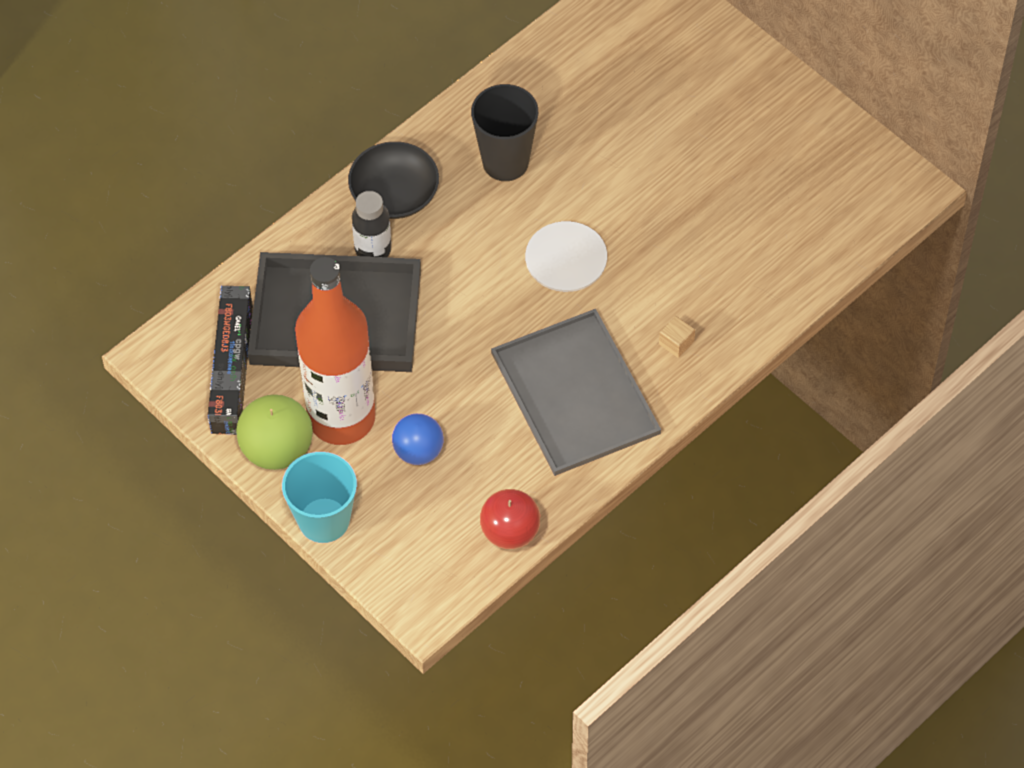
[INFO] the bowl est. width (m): 0.1
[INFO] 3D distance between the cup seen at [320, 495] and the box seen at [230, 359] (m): 0.2
